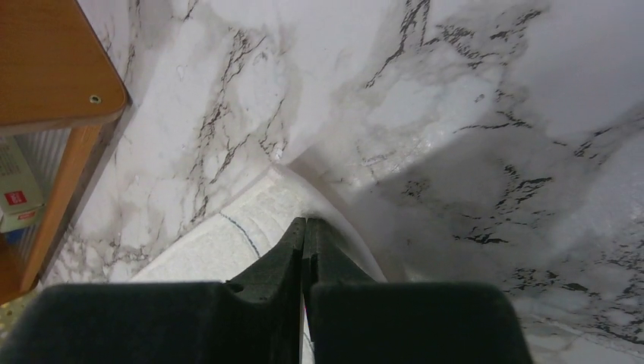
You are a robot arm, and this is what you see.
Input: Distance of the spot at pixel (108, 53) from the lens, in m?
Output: 0.213
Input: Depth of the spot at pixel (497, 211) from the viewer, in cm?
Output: 10.8
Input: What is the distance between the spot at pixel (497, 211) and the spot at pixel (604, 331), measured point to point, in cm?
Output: 4.7
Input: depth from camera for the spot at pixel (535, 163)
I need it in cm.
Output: 9.8
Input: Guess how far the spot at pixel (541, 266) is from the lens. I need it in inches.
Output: 4.1
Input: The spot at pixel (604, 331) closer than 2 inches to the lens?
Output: No
